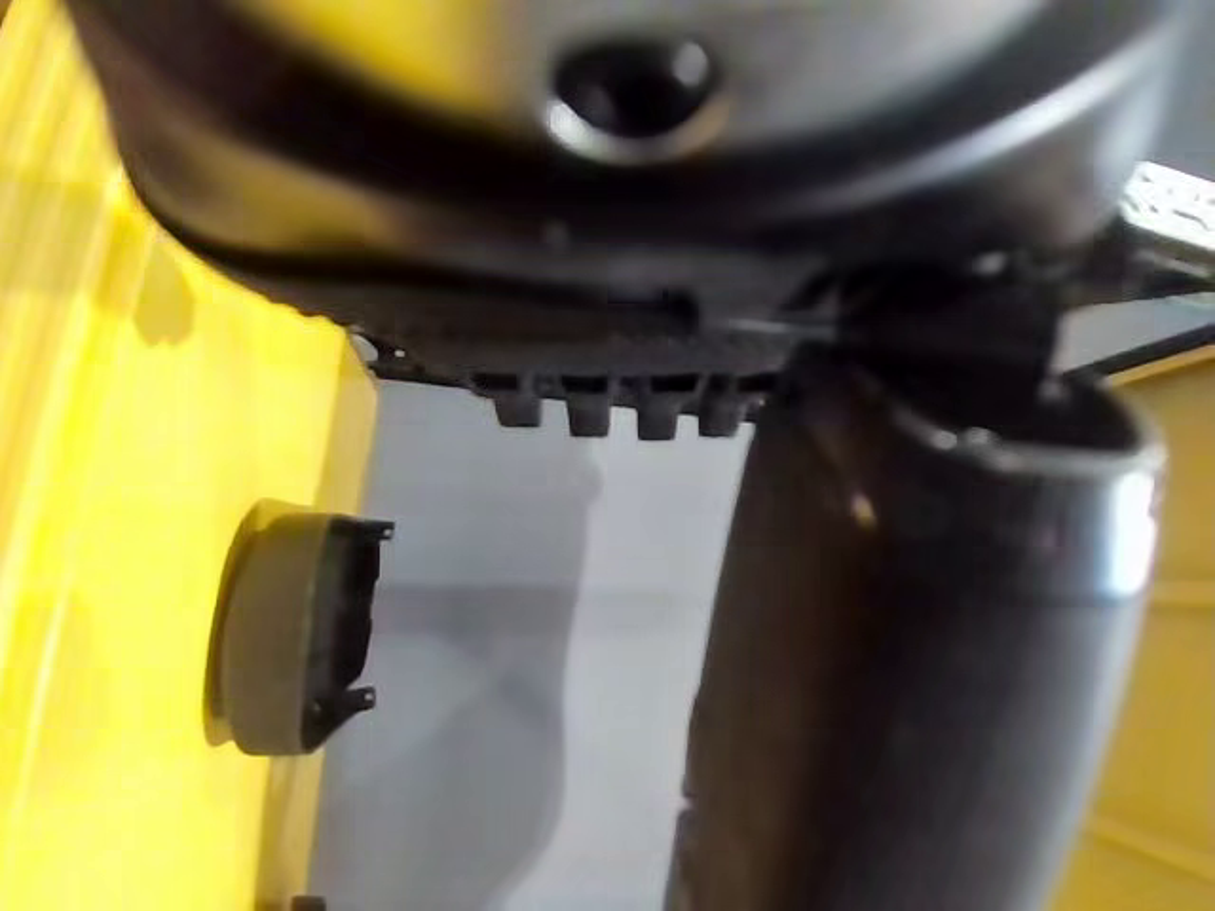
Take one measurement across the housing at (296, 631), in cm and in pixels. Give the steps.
Real size ≈ 13.1 cm
Endpoints: (282, 757), (310, 512)
Size in pixels = √((310 - 282)² + (757 - 512)²) = 247 px
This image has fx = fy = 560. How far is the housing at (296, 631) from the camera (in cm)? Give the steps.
Distance from the camera = focal length × real size / size in pixels = 560 × 13.1 / 247 = 29.7 cm
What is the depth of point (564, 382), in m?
0.084
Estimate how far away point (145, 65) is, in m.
0.040
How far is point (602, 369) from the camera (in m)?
0.070
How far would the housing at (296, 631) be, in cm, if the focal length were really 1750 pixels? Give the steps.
Distance from the camera = focal length × real size / size in pixels = 1750 × 13.1 / 247 = 92.8 cm
